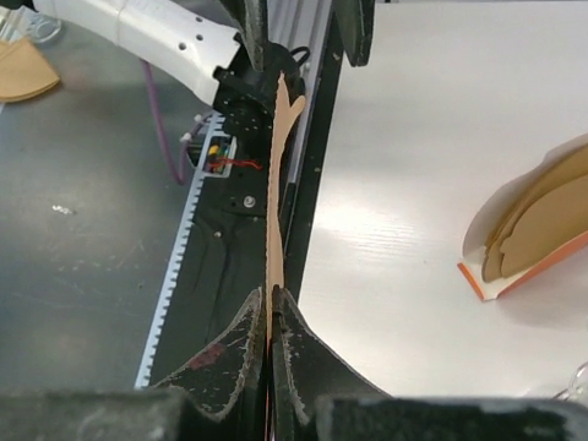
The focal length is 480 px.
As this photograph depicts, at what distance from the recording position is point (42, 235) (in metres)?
0.600

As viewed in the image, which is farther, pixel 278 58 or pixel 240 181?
pixel 240 181

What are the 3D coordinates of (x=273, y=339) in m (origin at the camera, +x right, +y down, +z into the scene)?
(-0.004, 0.026, 0.103)

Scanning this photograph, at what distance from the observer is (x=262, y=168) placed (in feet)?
1.894

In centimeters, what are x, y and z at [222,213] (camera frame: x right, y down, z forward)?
(-8.5, -0.8, 56.9)

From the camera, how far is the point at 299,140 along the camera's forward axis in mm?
596

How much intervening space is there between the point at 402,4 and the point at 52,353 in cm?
62.9

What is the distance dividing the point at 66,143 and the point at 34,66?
0.160 meters

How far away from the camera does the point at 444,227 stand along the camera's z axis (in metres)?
0.520

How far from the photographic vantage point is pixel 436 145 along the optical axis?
1.851ft

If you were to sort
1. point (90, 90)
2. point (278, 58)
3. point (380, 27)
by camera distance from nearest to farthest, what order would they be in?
1. point (278, 58)
2. point (380, 27)
3. point (90, 90)

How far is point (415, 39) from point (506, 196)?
0.294 m

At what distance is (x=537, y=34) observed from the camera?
604mm

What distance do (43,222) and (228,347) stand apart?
60.0 centimetres

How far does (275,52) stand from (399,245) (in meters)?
0.238

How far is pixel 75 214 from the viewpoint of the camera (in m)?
0.606

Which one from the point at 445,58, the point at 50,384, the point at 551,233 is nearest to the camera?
the point at 551,233

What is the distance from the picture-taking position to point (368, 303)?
500 millimetres

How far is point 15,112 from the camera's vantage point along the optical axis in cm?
70.4

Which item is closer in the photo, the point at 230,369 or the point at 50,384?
the point at 230,369

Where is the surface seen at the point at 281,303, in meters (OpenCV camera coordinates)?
(-0.004, 0.022, 0.129)

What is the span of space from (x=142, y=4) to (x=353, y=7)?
36.5 cm

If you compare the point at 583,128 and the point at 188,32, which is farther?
the point at 583,128
